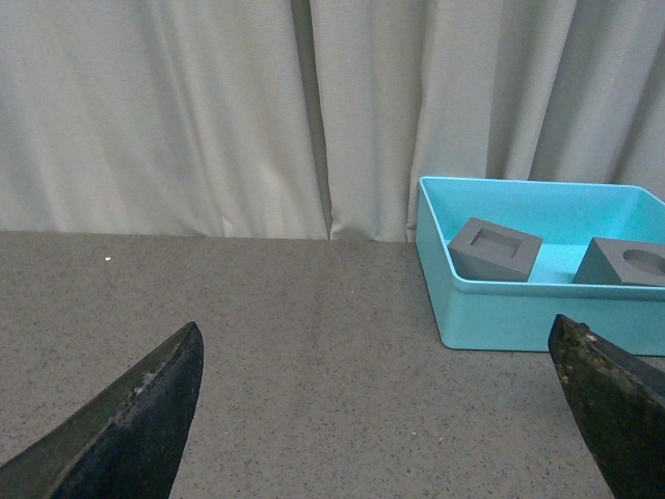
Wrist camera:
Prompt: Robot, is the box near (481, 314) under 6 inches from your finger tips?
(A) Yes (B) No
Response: B

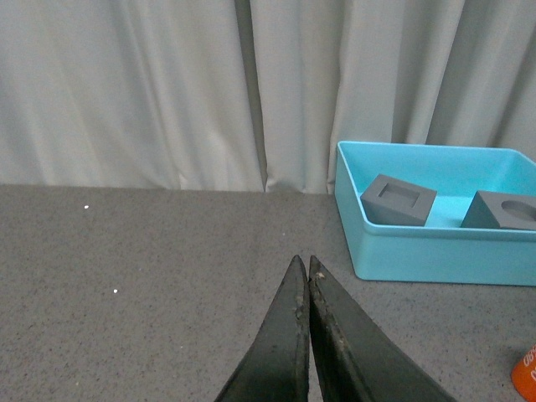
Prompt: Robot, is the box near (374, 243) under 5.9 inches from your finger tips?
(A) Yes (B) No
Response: B

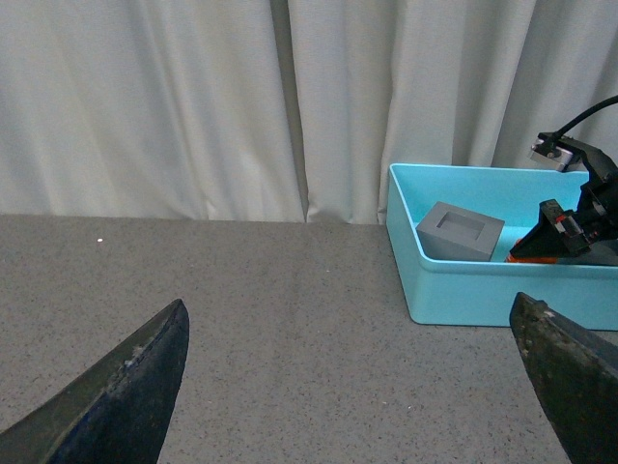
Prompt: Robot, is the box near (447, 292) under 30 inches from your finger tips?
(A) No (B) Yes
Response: B

